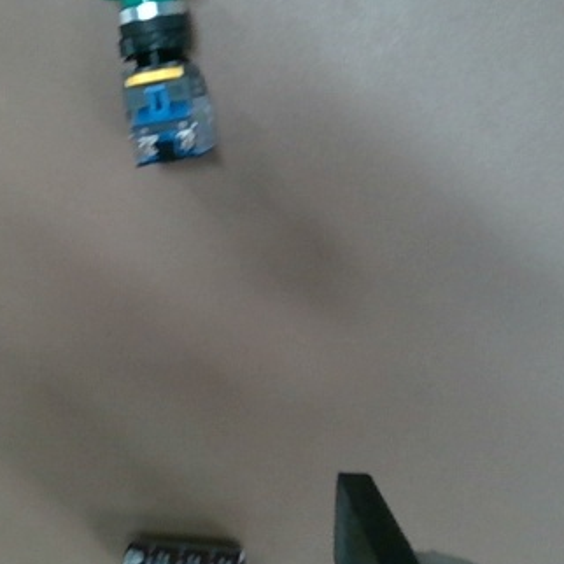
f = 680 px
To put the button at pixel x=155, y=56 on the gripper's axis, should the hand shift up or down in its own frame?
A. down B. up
B. up
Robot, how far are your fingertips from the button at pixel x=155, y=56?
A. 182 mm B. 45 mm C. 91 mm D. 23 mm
A. 182 mm
